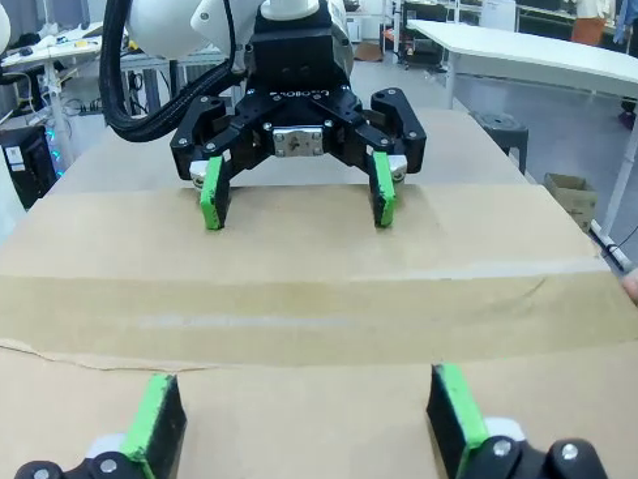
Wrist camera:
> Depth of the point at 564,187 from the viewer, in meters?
Roughly 2.13 m
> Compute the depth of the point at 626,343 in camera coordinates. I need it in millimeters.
Roughly 183 mm
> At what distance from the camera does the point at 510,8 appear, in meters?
Roughly 3.69 m
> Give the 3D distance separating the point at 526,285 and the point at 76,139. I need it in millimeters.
Roughly 2260 mm
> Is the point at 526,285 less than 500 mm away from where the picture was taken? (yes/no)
Yes
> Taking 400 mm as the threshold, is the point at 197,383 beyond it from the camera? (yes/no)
No
